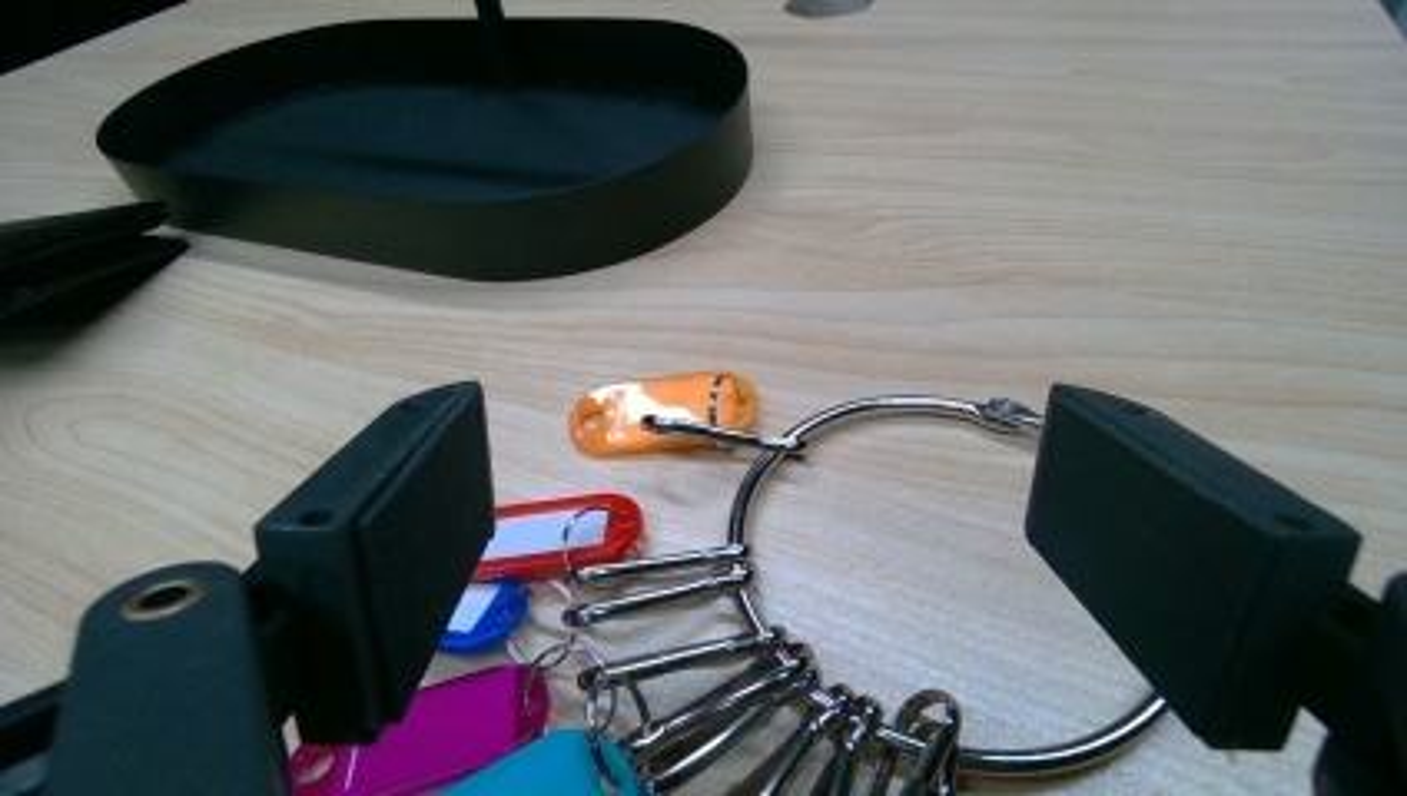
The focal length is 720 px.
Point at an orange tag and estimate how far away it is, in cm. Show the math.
Location: (711, 399)
Edge pixels: (572, 423), (756, 403)
Size in the image = √((756 − 572)² + (423 − 403)²) = 185 px
Real size ≈ 4.8 cm
Distance = focal length × real size ÷ size in the image = 720 × 4.8 ÷ 185 = 18.7 cm
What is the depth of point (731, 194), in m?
0.259
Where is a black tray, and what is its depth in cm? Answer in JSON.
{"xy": [456, 147], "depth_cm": 31.8}
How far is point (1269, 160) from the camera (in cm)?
24.0
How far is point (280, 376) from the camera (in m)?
0.217
